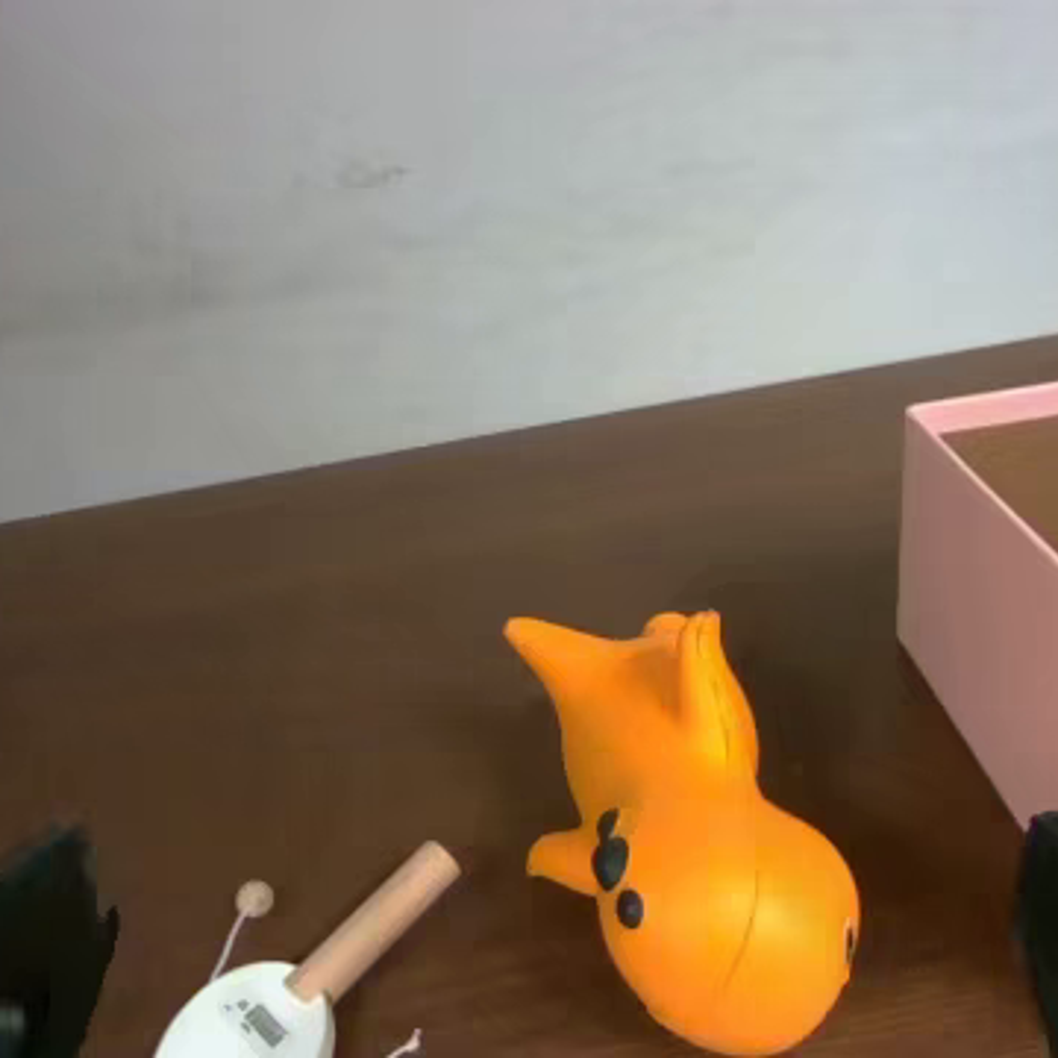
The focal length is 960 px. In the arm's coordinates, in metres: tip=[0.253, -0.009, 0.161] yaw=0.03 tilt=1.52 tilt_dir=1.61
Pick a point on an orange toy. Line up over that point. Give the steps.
Orange toy: pixel (715, 877)
Spot straight below the gripper: below the picture
Offset right in the picture ≈ 0.020 m
Offset up in the picture ≈ 0.088 m
Picture right, in the arm's axes = (cos(yaw), sin(yaw)) = (cos(0.03), sin(0.03)) = (1.000, 0.030)
Picture up, in the arm's axes = (-sin(yaw), cos(yaw)) = (-0.030, 1.000)
Move = offset right · picture right + offset up · picture up = 0.020 · (1.000, 0.030) + 0.088 · (-0.030, 1.000) = (0.017, 0.089) m
Goal = tip + move = (0.253, -0.009) + (0.017, 0.089) = (0.270, 0.080) m
Distance to move = √(0.017² + 0.089²) = 0.091 m
Lined up to begin with (within 0.02 m)? 0.091 ≥ 0.02, so no
